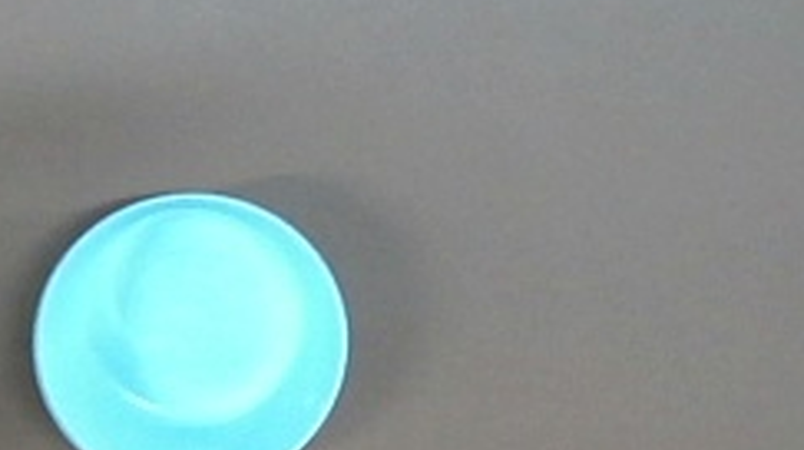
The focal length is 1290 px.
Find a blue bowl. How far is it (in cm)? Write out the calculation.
Pixel: (186, 352)
Edge pixels: (34, 342), (345, 342)
Size in the image = 345 - 34 = 311 px
Real size ≈ 12.4 cm
Distance = focal length * real size / size in the image = 1290 * 12.4 / 311 = 51.4 cm
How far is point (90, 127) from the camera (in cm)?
51.3
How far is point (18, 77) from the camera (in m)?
0.51
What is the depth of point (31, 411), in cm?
54.4
